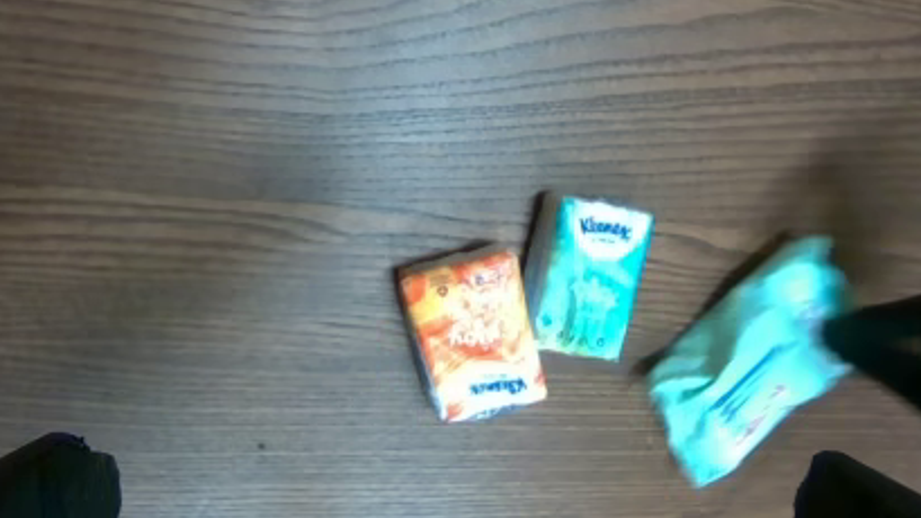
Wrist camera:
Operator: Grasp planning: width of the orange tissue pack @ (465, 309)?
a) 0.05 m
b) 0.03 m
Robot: a) 0.05 m
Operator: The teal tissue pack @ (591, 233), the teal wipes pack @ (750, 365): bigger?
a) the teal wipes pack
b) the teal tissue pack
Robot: a) the teal wipes pack
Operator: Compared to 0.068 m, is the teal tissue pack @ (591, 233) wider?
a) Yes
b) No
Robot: b) No
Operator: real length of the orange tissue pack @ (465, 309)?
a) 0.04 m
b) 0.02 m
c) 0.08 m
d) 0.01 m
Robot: c) 0.08 m
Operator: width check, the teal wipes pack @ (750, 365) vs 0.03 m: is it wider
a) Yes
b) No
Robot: a) Yes
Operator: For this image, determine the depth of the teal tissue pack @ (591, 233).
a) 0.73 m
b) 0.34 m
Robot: b) 0.34 m
